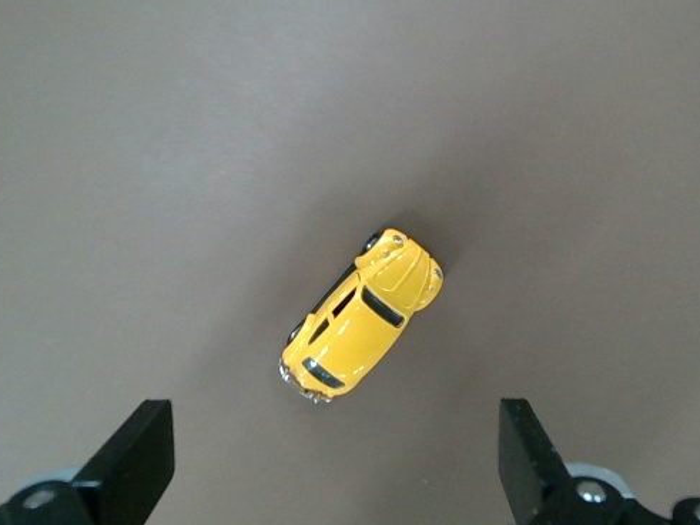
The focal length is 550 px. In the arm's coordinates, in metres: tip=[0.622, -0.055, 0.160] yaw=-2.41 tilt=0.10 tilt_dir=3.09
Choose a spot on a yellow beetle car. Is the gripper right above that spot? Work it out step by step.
Yellow beetle car: pixel (361, 314)
Going straight down, the gripper lands at: (335, 263)
Offset right in the picture ≈ 0.013 m
Offset up in the picture ≈ -0.018 m
Picture right, in the arm's axes = (cos(yaw), sin(yaw)) = (cos(-2.41), sin(-2.41)) = (-0.744, -0.668)
Picture up, in the arm's axes = (-sin(yaw), cos(yaw)) = (0.668, -0.744)
Move = offset right * picture right + offset up * picture up = 0.013 * (-0.744, -0.668) + (-0.018) * (0.668, -0.744) = (-0.022, 0.005) m
New position = tip + move = (0.622, -0.055) + (-0.022, 0.005) = (0.600, -0.050) m
Length of the move = sqrt((-0.022)^2 + 0.005^2) = 0.023 m
Lined up (within 0.02 m)? 0.023 >= 0.02, so no
